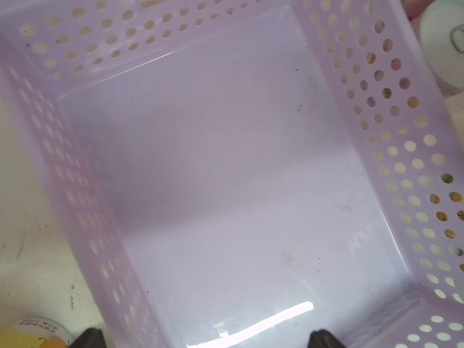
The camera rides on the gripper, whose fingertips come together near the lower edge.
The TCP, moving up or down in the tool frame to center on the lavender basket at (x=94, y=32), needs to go 10 centimetres up.
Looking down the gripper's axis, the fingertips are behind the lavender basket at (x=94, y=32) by 14 centimetres.
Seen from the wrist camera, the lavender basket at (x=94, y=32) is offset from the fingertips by 7 centimetres to the left.
